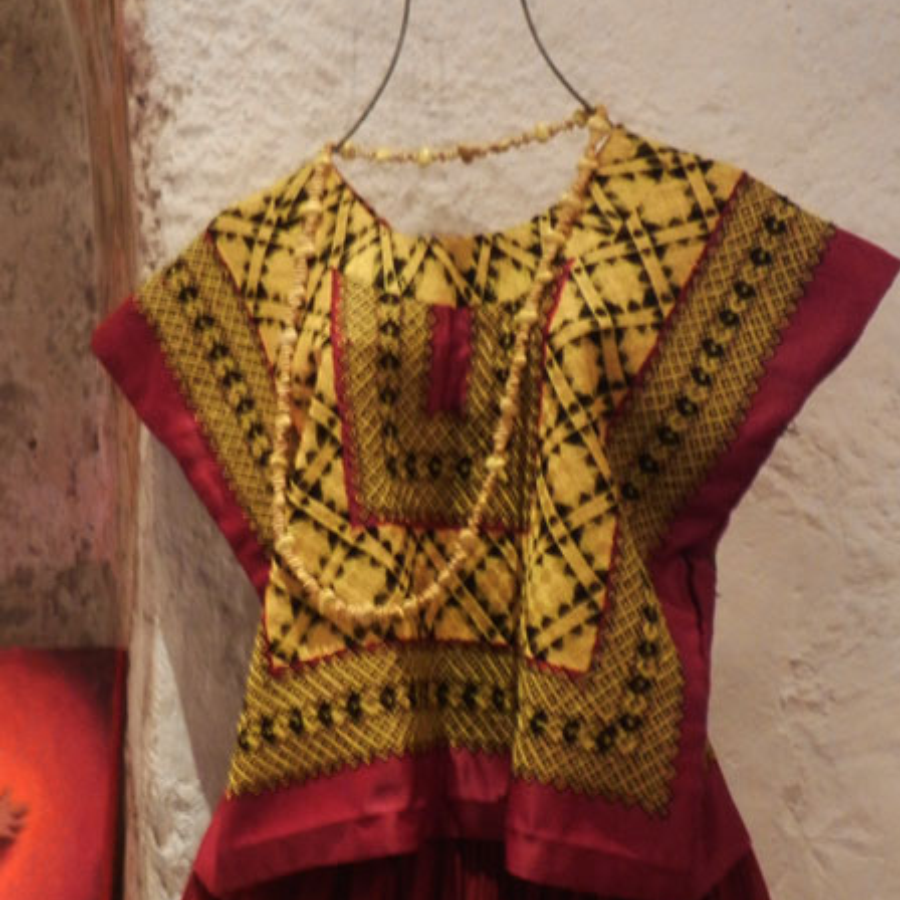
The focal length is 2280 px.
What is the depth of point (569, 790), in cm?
162.1
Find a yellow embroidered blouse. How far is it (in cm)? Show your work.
Position in the image: (563, 523)
Endpoints: (388, 848), (617, 131)
Apparent size = √((617 − 388)² + (848 − 131)²) = 753 px
Physical size ≈ 55.2 cm
Distance from the camera = focal length × physical size / apparent size = 2280 × 55.2 / 753 = 167.1 cm
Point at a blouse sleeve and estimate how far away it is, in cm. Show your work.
Position in the image: (203, 382)
Endpoints: (171, 262), (260, 587)
Apparent size = √((260 − 171)² + (587 − 262)²) = 337 px
Physical size ≈ 25.7 cm
Distance from the camera = focal length × physical size / apparent size = 2280 × 25.7 / 337 = 173.9 cm
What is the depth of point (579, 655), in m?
1.62
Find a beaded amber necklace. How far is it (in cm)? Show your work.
Position in the image: (509, 394)
Endpoints: (328, 619), (517, 133)
Apparent size = √((517 − 328)² + (619 − 133)²) = 521 px
Physical size ≈ 38.5 cm
Distance from the camera = focal length × physical size / apparent size = 2280 × 38.5 / 521 = 168.5 cm
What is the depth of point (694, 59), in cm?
192.4
